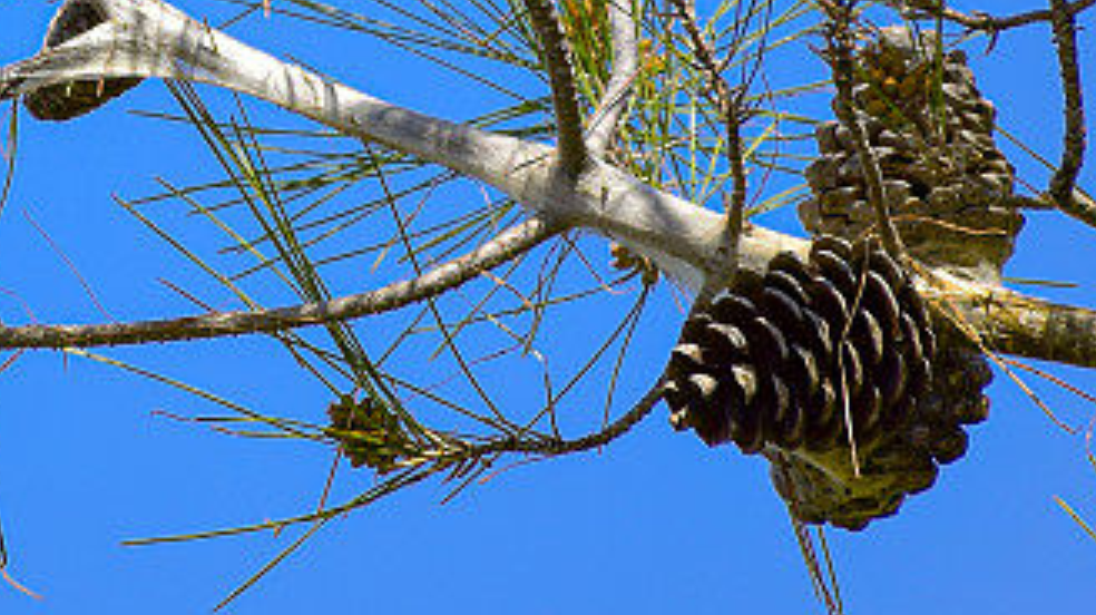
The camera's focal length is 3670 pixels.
### how far away is the pine cone at column 803, row 352 from the camera in this shot
Answer in a sentence.
The picture puts the pine cone at column 803, row 352 at a depth of 986 millimetres.

### Distance of the point at column 98, row 25 relative to the pine cone at column 803, row 352? Answer in a sentence.
The distance separating the pine cone at column 803, row 352 and the point at column 98, row 25 is roughly 257 millimetres.

### How far is the point at column 920, row 429 from me, looking through this camera? Answer in a sentence.
From where the picture was taken, the point at column 920, row 429 is about 1018 millimetres away.

### What distance separates the point at column 98, row 25 from the camera? Answer in a sentence.
The scene depth at the point at column 98, row 25 is 1140 millimetres.

### Is the point at column 806, row 319 more distant from the camera than 2000 millimetres?
No

### Estimate, in the real 3D scene, the distance from the point at column 920, row 429 to the point at column 806, row 319. Reply in plain English.
Straight-line distance, the point at column 920, row 429 to the point at column 806, row 319: 55 millimetres.

